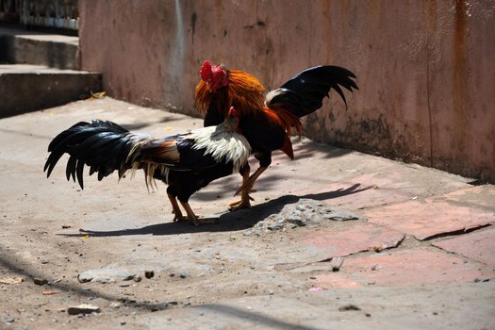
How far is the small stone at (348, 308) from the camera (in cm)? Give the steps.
Edge pixels: (338, 309), (360, 309)
Physical size ≈ 10.0 cm
Apparent size = 360 − 338 = 22 px
Focal length ≈ 990 px
Distance from the camera = focal length × physical size ÷ apparent size = 990 × 10.0 ÷ 22 = 450.0 cm
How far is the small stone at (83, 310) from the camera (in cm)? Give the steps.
Edge pixels: (66, 311), (99, 308)
Physical size ≈ 16.4 cm
Apparent size = √((99 − 66)² + (311 − 308)²) = 33 px
Distance from the camera = focal length × physical size ÷ apparent size = 990 × 16.4 ÷ 33 = 492.0 cm
